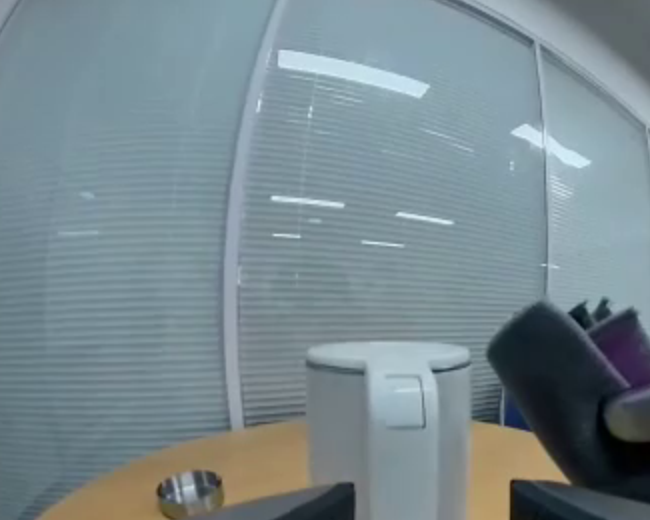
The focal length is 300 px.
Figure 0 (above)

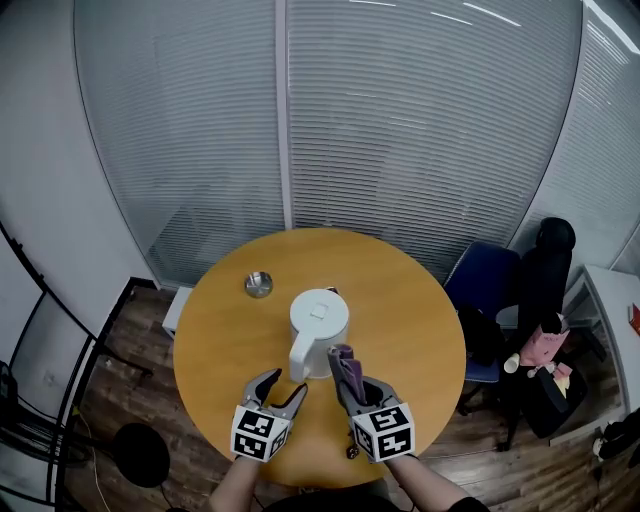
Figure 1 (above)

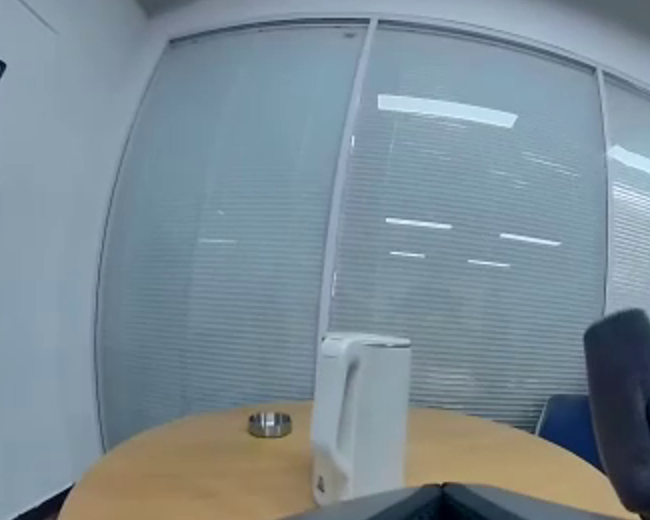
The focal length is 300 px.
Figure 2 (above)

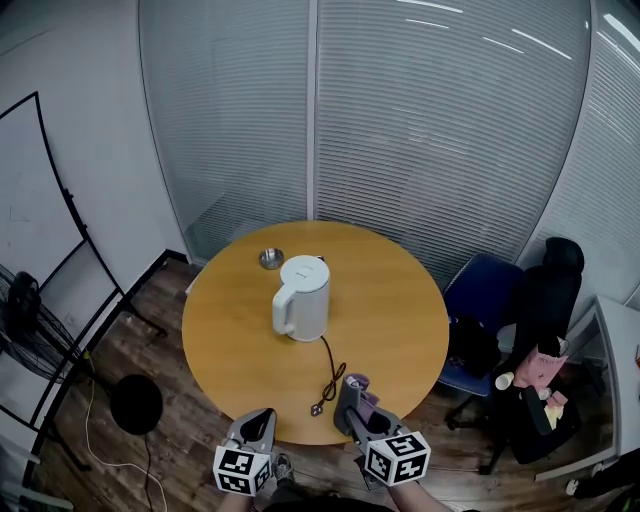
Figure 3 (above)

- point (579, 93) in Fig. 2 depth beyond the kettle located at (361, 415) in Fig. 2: 72.7 centimeters
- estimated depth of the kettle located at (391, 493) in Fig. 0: 10.8 centimeters
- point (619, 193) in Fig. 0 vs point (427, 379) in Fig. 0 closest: Point (427, 379) in Fig. 0
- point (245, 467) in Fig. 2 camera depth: 48.6 centimeters
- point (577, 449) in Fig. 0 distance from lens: 9.2 centimeters
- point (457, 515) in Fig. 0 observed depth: 14.6 centimeters
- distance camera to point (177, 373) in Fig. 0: 77.3 centimeters
